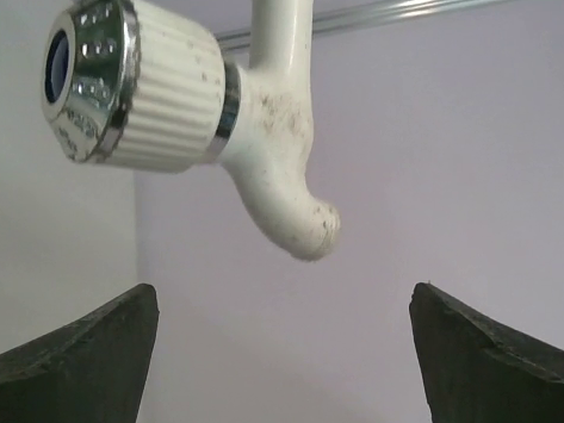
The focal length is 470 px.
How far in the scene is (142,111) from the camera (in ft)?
0.294

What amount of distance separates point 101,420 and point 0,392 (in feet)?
0.128

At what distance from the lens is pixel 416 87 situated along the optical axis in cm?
85.9

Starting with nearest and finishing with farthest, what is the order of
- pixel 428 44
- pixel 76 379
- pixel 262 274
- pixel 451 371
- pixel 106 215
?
1. pixel 76 379
2. pixel 451 371
3. pixel 106 215
4. pixel 262 274
5. pixel 428 44

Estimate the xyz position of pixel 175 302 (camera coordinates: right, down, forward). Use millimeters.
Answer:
(-177, 152, 773)

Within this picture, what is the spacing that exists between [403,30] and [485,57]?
162mm

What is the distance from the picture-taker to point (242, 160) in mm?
119

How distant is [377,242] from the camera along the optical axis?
0.767 metres

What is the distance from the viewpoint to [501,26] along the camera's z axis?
0.882 meters

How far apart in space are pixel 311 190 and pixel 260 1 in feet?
2.242

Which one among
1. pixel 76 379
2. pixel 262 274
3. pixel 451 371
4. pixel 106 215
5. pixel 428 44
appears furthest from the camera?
pixel 428 44

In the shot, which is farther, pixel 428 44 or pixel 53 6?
pixel 428 44

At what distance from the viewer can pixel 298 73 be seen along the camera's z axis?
12.9 cm

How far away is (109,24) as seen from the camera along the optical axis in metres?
0.088

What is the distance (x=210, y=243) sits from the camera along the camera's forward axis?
2.632 feet

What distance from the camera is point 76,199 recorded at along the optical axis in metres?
0.634

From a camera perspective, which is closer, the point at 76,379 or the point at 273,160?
the point at 76,379

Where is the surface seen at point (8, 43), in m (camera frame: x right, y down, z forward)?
(-0.314, -0.193, 0.548)

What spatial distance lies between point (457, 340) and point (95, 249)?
2.072 ft

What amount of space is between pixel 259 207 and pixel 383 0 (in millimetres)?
902

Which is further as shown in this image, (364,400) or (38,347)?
(364,400)

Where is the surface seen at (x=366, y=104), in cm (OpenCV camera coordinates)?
(15.5, -19.5, 86.0)

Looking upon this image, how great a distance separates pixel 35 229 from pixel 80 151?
0.499 m
